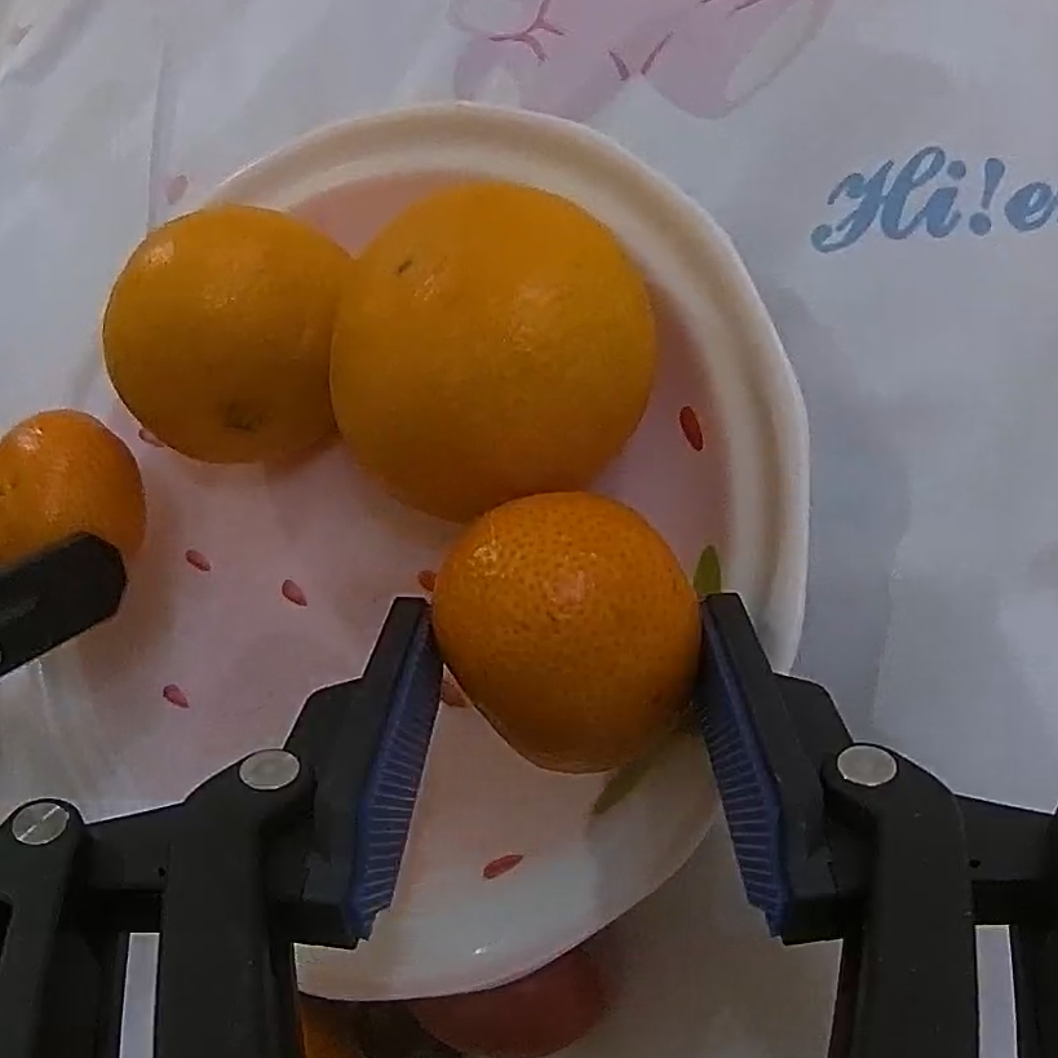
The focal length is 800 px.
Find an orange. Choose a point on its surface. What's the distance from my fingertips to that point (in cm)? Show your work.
Where the fingertips would meet: at (572, 638), depth: about 12.9 cm
Orange: at (565, 610), depth: about 10.4 cm
Forward = object depth - fingertip depth = 10.4 - 12.9 = -2.5 cm
Right of the fingertips: about -0.1 cm
Down from the fingertips: about -1.1 cm
Distance = sqrt(forward^2 + right^2 + down^2) = sqrt((-2.5)^2 + (-0.1)^2 + (-1.1)^2) = 2.7 cm
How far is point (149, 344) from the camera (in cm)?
15.4
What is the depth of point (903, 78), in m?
0.147
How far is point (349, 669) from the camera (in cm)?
17.0
